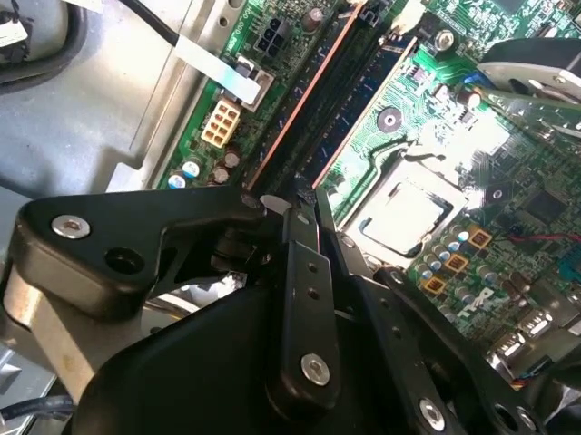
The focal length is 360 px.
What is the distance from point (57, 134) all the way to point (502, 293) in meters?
0.270

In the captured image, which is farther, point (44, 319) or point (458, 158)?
point (458, 158)

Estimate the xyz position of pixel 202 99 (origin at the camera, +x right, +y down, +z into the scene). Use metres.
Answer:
(-0.039, -0.052, 0.160)

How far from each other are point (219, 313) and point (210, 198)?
0.128ft

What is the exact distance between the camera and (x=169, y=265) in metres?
0.091

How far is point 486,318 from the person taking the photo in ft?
0.763

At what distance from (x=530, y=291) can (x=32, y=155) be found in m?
0.297

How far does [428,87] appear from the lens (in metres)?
0.163

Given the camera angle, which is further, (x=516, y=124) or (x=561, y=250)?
(x=561, y=250)

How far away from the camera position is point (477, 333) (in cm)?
23.8

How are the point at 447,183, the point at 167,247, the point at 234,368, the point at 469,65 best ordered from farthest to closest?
the point at 447,183, the point at 469,65, the point at 167,247, the point at 234,368

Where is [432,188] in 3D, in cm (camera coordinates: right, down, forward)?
(7.3, -1.5, 18.2)

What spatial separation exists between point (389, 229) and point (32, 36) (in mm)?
191

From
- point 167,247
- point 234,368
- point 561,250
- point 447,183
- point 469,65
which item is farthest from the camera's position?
point 561,250

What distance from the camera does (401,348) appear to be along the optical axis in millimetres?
78

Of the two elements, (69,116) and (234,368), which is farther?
(69,116)

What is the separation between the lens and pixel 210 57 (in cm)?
13.7

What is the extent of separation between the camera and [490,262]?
0.693 feet

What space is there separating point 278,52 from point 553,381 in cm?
20.7

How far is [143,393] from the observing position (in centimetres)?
5.3

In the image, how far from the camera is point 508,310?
0.757 ft

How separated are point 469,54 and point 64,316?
0.582 feet

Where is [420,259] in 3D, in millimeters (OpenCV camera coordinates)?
(74, 24, 202)
